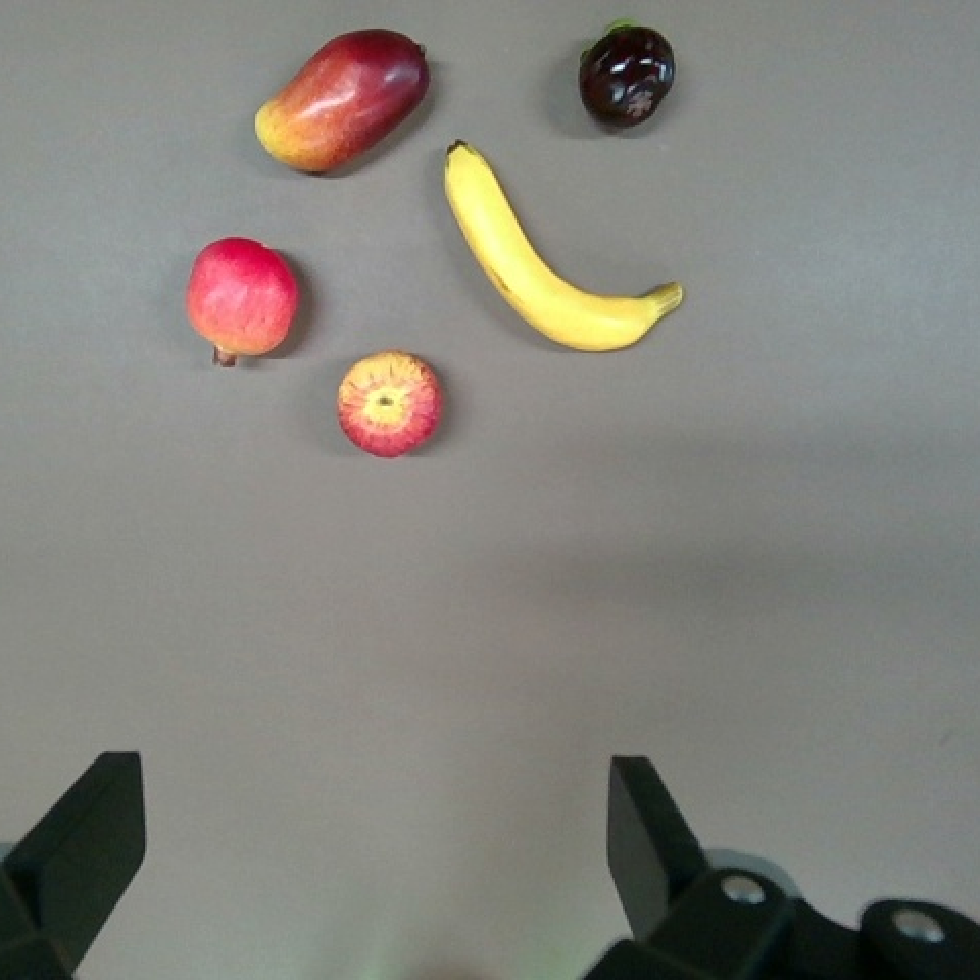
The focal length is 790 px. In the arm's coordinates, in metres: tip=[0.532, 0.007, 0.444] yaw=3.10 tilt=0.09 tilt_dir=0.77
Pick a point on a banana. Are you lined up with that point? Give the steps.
Banana: pixel (584, 321)
Going straight down, the gripper lands at: (447, 491)
Error right in the image ≈ 0.098 m
Error up in the image ≈ 0.123 m
Image right, in the arm's axes = (cos(yaw), sin(yaw)) = (cos(3.10), sin(3.10)) = (-0.999, 0.042)
Image up, in the arm's axes = (-sin(yaw), cos(yaw)) = (-0.042, -0.999)
Move = error right × image right + error up × image up = 0.098 × (-0.999, 0.042) + 0.123 × (-0.042, -0.999) = (-0.103, -0.119) m
Goal = tip + move = (0.532, 0.007) + (-0.103, -0.119) = (0.429, -0.112) m
Distance to move = √((-0.103)² + (-0.119)²) = 0.157 m
Lined up (within 0.02 m)? 0.157 ≥ 0.02, so no
